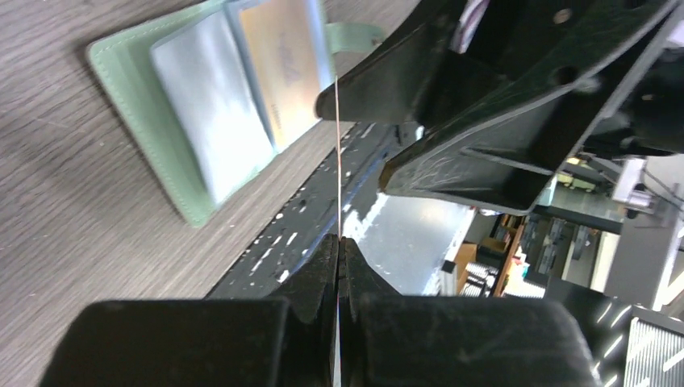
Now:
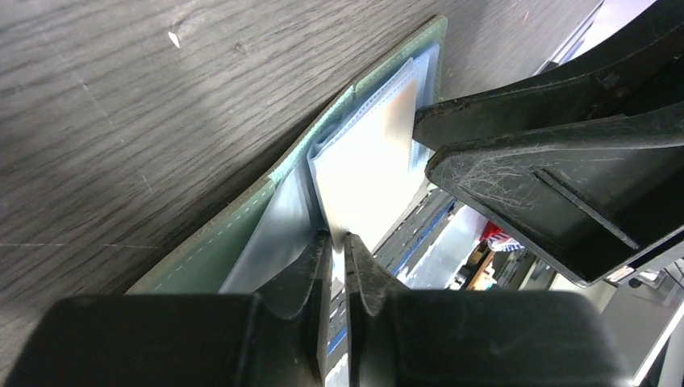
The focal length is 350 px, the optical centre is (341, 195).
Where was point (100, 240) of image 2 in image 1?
[29, 114]
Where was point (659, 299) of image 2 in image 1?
[658, 223]
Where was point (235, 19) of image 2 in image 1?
out of view
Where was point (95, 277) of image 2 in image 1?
[33, 140]
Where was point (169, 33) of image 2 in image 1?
out of view
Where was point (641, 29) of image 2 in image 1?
out of view
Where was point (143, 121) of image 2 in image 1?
[37, 41]
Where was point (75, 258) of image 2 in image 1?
[15, 122]
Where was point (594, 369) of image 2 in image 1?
on the gripper
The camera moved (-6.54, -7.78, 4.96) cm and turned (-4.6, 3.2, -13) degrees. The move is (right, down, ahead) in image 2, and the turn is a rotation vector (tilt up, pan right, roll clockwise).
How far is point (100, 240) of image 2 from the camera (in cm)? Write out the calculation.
Match in image 1: (29, 114)
Lens distortion: small
With the camera's turn undone = (29, 114) rotated by (4.6, -3.2, 13) degrees = (14, 2)
Disparity in y = 2 - 240 = -238 px
Pixels from centre = 2 - 195 = -193 px
Depth = (focal length * move down - pixels from centre * move ahead) / disparity = (350 * (-7.78) - (-193) * 4.96) / (-238) = (-2723 - (-957.28)) / (-238) = -1765.72 / (-238) = 7.4 cm
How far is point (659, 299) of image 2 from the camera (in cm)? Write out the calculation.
Match in image 1: (658, 223)
Lens distortion: small
With the camera's turn undone = (658, 223) rotated by (4.6, -3.2, 13) degrees = (611, 259)
Disparity in x = 611 - 659 = -48 px
Pixels from centre = 611 - 341 = 270 px
Depth = (focal length * move right - pixels from centre * move ahead) / disparity = (350 * (-6.54) - 270 * 4.96) / (-48) = (-2289 - 1339.2) / (-48) = -3628.2 / (-48) = 75.6 cm
